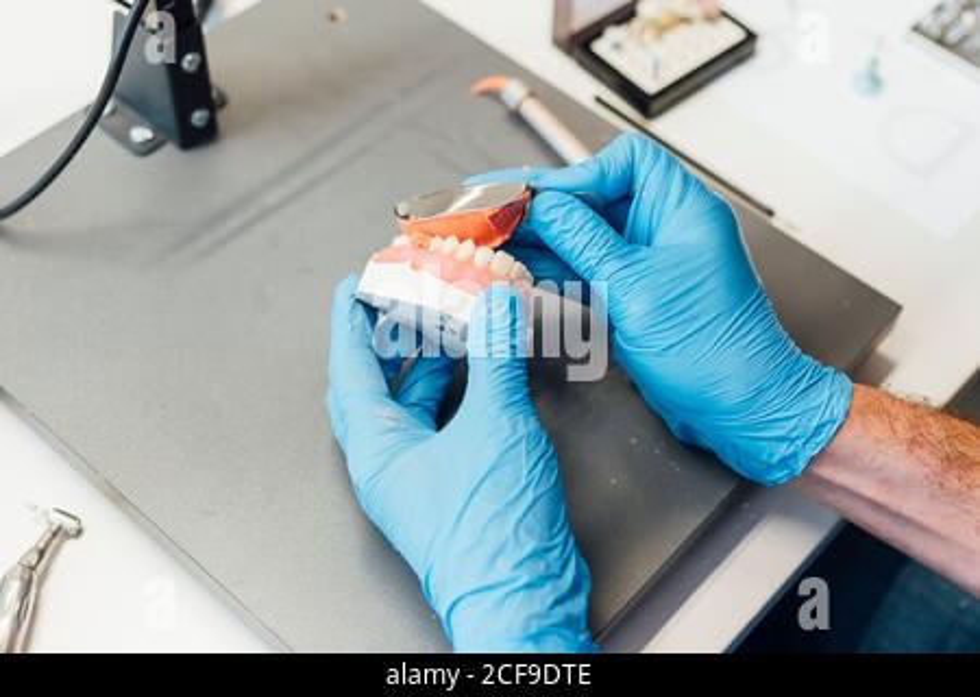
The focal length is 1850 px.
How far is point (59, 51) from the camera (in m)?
0.929
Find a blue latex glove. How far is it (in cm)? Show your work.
Pixel: (684, 306)
Opposite edges: (576, 166), (806, 462)
Span in pixels = √((806 − 576)² + (462 − 166)²) = 375 px
True span ≈ 15.6 cm
Distance = focal length × true span / span in pixels = 1850 × 15.6 / 375 = 77.0 cm
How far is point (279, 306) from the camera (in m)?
0.804
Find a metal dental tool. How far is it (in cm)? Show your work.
Pixel: (534, 116)
Opposite edges: (488, 77), (586, 157)
Span in pixels = √((586 − 488)² + (157 − 77)²) = 127 px
True span ≈ 6.0 cm
Distance = focal length × true span / span in pixels = 1850 × 6.0 / 127 = 87.4 cm
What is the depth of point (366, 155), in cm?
86.5
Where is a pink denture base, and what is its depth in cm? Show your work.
Pixel: (441, 266)
Opposite edges: (375, 253), (504, 279)
Span in pixels = √((504 − 375)² + (279 − 253)²) = 132 px
True span ≈ 5.3 cm
Distance = focal length × true span / span in pixels = 1850 × 5.3 / 132 = 74.3 cm
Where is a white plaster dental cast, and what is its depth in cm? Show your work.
Pixel: (436, 284)
Opposite edges: (358, 290), (530, 277)
Span in pixels = √((530 − 358)² + (290 − 277)²) = 172 px
True span ≈ 6.9 cm
Distance = focal length × true span / span in pixels = 1850 × 6.9 / 172 = 74.2 cm
